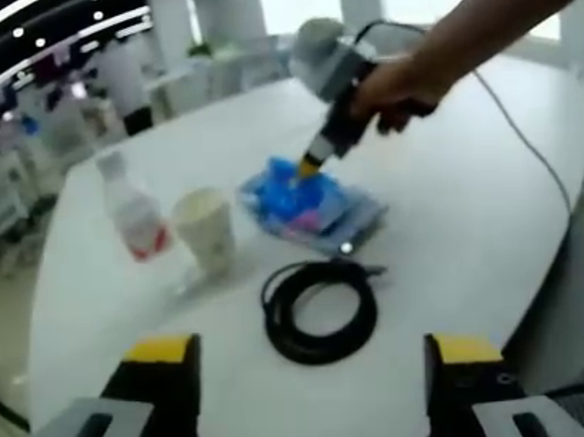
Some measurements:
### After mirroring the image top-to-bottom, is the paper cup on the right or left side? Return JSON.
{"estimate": "left"}

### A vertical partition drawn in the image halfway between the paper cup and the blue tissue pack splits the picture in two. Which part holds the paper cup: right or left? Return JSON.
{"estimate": "left"}

